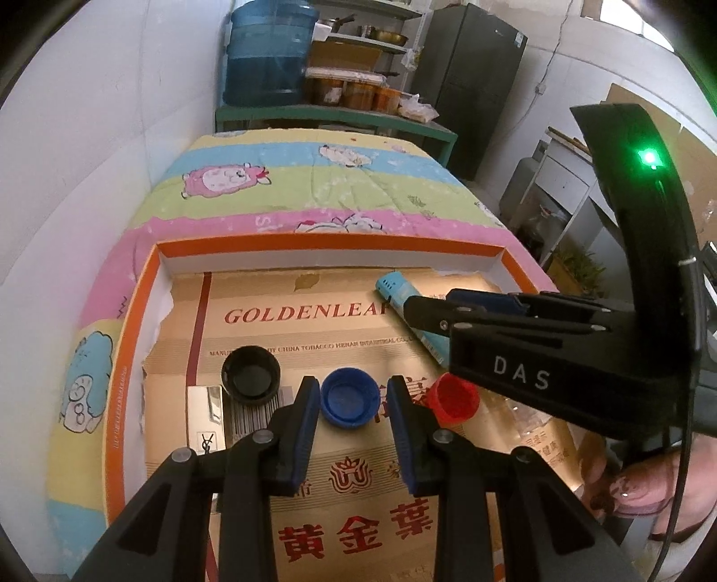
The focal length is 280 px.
whether pixel (404, 144) is farther from the viewer than pixel (314, 299) yep
Report the point-to-point distance between pixel (305, 305) and pixel (132, 207). Approximately 26.3 cm.
is pixel (132, 207) nearer to camera compared to pixel (307, 432) nope
Of pixel (305, 305) and pixel (239, 177), which sits deeper in the scene? I think pixel (239, 177).
How far off is pixel (306, 542) from whoever took this picture? Approximately 9.2 cm.
How far off is pixel (307, 432) from pixel (314, 299)? Straight line: 11.2 cm.
